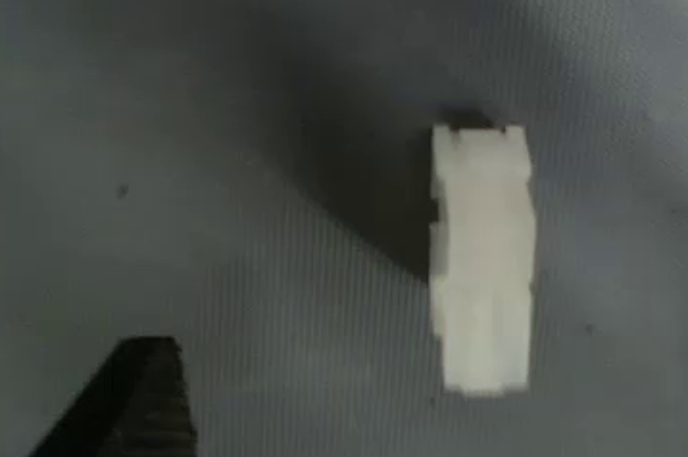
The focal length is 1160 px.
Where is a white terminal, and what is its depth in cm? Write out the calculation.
Position in the image: (485, 229)
Opposite edges: (483, 131), (483, 394)
Apparent size = 394 - 131 = 263 px
True size: about 3.4 cm
Distance from the camera = focal length * true size / apparent size = 1160 * 3.4 / 263 = 15.0 cm
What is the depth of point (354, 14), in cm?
15.1
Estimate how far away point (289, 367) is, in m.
0.170
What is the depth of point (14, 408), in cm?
16.9
